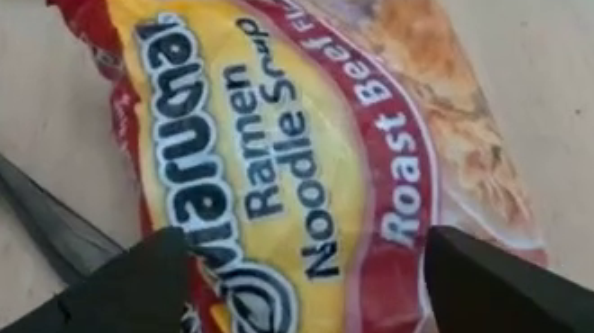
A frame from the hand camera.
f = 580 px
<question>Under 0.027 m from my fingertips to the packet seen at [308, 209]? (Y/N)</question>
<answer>Y.</answer>
